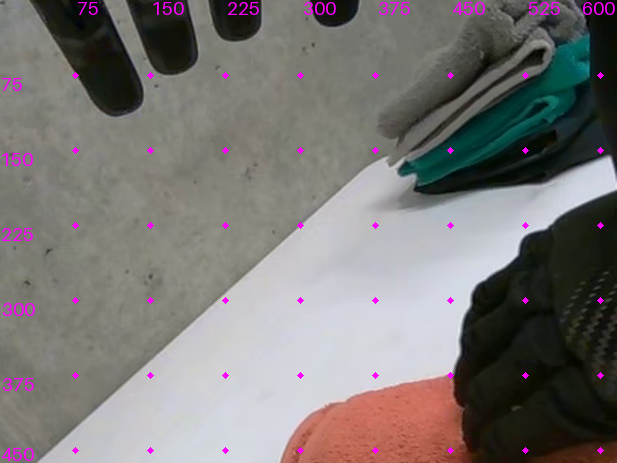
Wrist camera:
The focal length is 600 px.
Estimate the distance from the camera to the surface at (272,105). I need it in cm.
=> 86.9 cm
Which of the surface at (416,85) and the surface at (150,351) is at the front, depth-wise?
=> The surface at (416,85)
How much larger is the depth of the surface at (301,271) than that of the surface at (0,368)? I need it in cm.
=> 9.9 cm
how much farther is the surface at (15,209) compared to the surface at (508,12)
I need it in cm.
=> 8.9 cm
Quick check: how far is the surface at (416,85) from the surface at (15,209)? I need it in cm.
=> 43.3 cm
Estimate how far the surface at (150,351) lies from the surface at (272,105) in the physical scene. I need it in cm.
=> 38.6 cm
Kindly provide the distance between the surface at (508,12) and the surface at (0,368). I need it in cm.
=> 60.0 cm
